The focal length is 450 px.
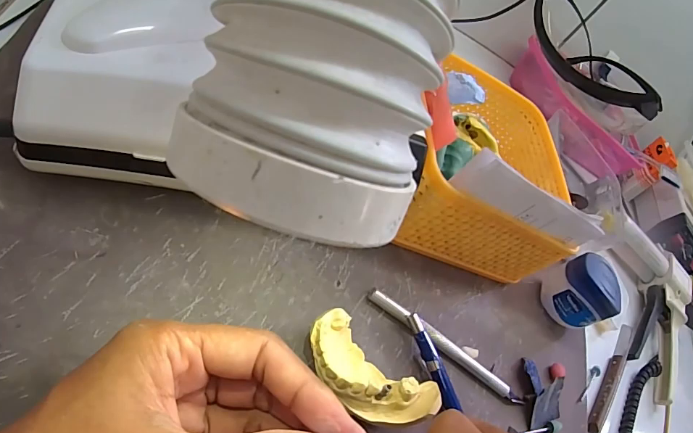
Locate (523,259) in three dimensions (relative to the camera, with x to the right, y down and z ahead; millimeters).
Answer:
(117, 23, 274)

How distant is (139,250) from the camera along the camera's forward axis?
194 mm

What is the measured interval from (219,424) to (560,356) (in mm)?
273

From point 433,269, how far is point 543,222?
78 mm

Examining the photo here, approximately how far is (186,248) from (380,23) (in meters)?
0.159

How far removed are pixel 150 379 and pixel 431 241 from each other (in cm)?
18.2

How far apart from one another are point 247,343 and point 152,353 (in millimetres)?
33

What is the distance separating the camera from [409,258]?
0.889 ft

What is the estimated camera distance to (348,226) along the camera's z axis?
256 millimetres

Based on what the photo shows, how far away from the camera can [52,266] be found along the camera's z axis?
0.169 m

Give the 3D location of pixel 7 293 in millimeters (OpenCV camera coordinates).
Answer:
(-147, 30, 152)

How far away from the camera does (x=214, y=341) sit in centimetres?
14.1

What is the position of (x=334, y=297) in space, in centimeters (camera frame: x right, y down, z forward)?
(-0.6, 4.2, 23.3)

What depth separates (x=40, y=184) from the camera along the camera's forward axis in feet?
0.604

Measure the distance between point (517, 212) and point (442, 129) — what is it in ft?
0.193

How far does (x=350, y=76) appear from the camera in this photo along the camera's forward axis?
0.274ft

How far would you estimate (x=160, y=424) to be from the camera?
11.2 cm

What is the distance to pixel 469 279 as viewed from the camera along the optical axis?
11.42 inches
